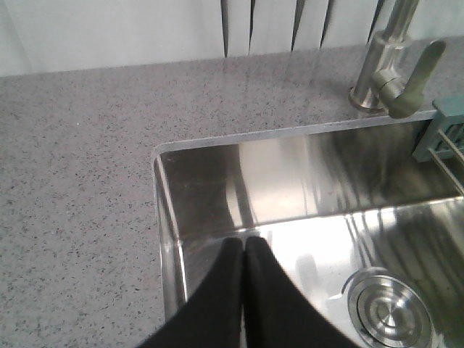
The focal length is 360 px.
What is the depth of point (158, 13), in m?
0.52
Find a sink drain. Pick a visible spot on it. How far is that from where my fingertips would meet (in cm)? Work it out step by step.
Where the fingertips would meet: at (225, 248), depth ≈ 12.0 cm
Sink drain: at (388, 315), depth ≈ 49.3 cm
Forward = object depth - fingertip depth = 49.3 - 12.0 = 37.3 cm
Right of the fingertips ≈ 22.4 cm
Down from the fingertips ≈ 18.3 cm
Distance = √(forward² + right² + down²) = √(37.3² + 22.4² + 18.3²) = 47.2 cm
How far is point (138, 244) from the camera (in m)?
0.33
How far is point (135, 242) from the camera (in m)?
0.33
